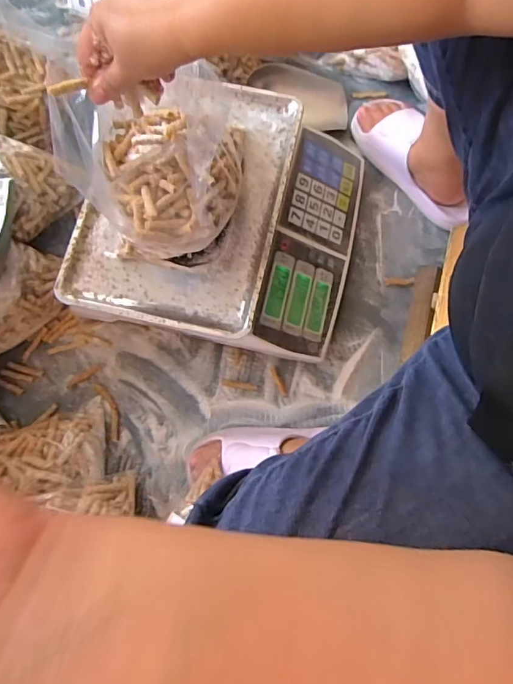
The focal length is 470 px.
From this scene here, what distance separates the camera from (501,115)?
0.37 m

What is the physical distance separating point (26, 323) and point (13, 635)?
567 mm

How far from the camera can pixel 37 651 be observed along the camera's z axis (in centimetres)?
13.7

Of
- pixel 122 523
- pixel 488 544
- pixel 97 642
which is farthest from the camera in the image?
pixel 488 544

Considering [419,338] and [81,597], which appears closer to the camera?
[81,597]

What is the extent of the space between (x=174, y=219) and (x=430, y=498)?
379mm

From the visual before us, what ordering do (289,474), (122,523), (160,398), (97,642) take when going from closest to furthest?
(97,642) → (122,523) → (289,474) → (160,398)

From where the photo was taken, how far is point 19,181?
2.081 ft

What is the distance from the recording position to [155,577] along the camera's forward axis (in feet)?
0.52

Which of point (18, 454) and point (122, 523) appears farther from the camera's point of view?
point (18, 454)

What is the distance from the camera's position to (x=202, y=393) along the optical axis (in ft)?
2.21

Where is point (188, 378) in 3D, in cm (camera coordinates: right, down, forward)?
(-9.1, 4.7, 68.1)

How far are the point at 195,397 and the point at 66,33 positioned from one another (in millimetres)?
646

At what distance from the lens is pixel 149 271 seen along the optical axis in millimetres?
588

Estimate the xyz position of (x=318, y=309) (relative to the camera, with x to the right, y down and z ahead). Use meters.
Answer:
(0.088, -0.047, 0.636)

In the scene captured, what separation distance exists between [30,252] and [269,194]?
0.34 meters

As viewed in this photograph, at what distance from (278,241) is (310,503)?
406mm

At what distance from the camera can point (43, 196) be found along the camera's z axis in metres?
0.67

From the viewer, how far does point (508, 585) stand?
202 millimetres

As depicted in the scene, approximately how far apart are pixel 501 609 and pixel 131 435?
0.55m

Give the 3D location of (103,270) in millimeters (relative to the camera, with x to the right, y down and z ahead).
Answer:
(-183, -91, 591)

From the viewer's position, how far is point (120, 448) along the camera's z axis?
2.187ft

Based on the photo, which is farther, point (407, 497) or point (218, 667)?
point (407, 497)
